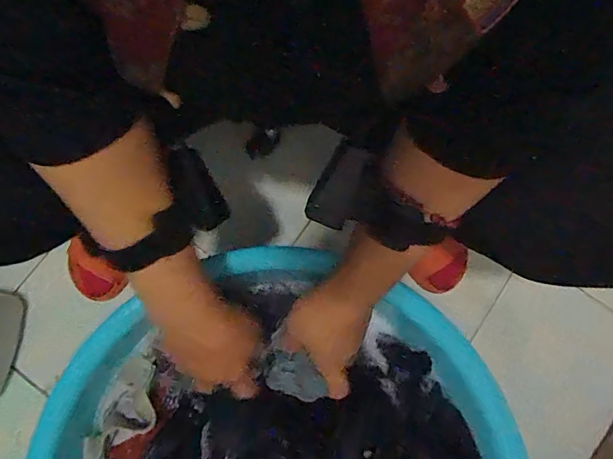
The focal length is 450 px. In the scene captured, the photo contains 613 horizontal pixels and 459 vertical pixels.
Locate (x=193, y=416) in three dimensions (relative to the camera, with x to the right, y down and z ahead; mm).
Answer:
(-118, 191, 473)

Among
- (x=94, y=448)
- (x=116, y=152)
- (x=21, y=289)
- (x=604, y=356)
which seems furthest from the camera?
(x=604, y=356)

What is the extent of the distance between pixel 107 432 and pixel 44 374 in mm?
295

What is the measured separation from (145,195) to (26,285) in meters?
0.48

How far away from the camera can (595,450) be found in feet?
2.29

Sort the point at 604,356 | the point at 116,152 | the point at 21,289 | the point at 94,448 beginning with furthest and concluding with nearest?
the point at 604,356 > the point at 21,289 > the point at 94,448 > the point at 116,152

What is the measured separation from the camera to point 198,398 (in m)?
0.47

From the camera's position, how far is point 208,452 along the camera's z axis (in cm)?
45.3

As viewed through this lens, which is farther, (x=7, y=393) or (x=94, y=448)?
(x=7, y=393)

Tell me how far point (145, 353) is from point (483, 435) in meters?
0.34

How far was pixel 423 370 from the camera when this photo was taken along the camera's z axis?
0.50 metres

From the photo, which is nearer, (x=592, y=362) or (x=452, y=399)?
(x=452, y=399)

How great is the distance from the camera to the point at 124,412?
1.532ft

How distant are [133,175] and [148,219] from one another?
3.4cm

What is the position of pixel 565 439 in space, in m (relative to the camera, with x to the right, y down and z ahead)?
(0.365, 0.295, 0.698)

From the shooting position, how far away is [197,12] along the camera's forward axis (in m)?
0.19

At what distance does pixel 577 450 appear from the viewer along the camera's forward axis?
2.294 feet

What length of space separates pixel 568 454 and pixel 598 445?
4.4 cm

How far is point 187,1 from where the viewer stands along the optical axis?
18.7cm

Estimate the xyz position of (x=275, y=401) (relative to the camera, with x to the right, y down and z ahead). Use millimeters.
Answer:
(-33, 173, 474)

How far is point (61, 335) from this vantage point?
70.1 centimetres

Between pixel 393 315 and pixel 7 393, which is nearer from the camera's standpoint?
pixel 393 315

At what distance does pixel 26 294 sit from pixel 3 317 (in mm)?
54
